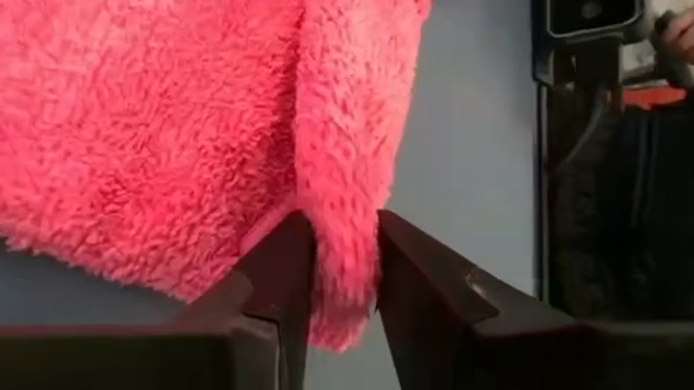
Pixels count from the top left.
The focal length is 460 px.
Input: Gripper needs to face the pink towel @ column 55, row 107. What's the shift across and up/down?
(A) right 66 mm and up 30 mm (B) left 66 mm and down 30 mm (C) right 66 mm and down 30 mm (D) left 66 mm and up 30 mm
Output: (D)
